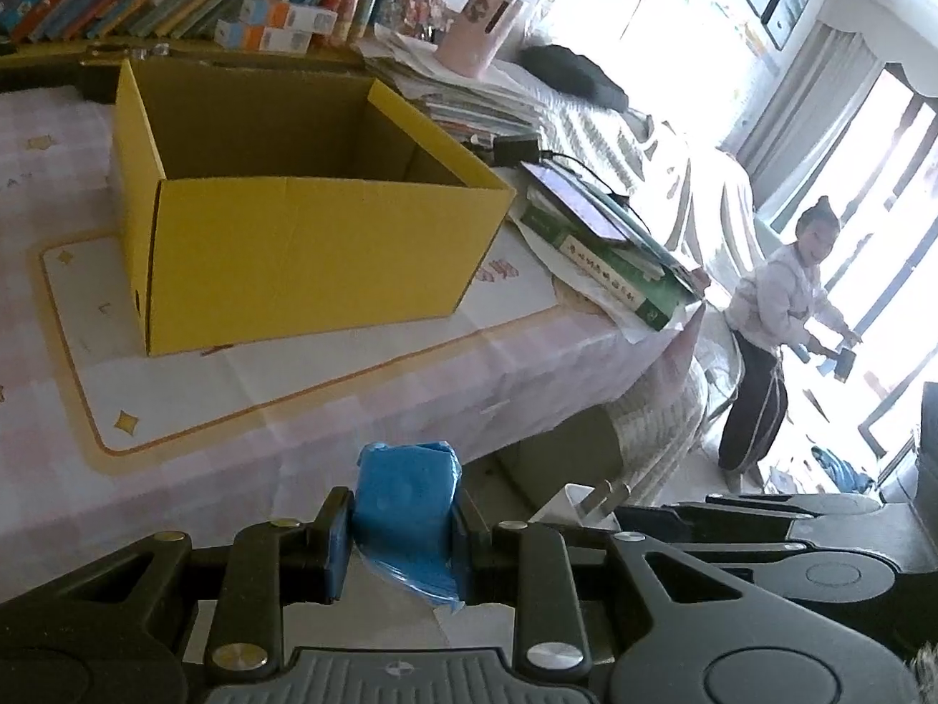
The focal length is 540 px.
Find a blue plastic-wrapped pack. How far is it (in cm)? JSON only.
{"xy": [406, 488], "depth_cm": 13.8}
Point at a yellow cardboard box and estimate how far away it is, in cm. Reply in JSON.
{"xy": [286, 200], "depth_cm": 26.2}
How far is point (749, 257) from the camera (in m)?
2.293
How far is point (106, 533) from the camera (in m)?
0.238
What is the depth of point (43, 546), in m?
0.215
